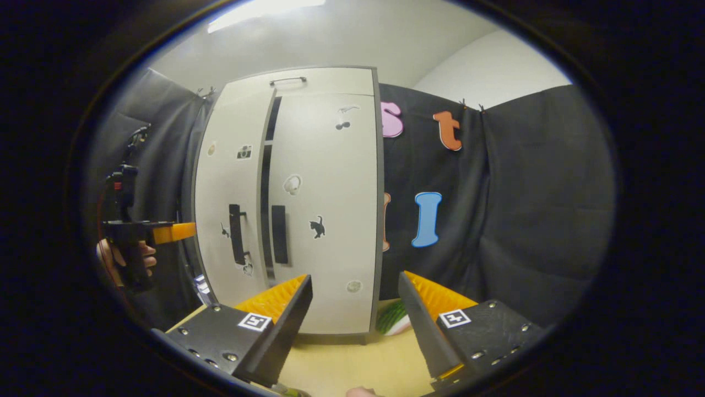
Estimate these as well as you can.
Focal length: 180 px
Q1. In this picture, how far from the camera is the surface at (391,261) in cm?
A1. 81.8 cm.

Q2. In the actual world, the surface at (373,250) is how far from the surface at (408,265) in cm?
A2. 52.0 cm.

Q3. Does the surface at (338,331) appear deeper in the image than the surface at (385,129)?
A3. No.

Q4. Would you say the surface at (373,250) or the surface at (401,94) is farther from the camera?
A4. The surface at (401,94).

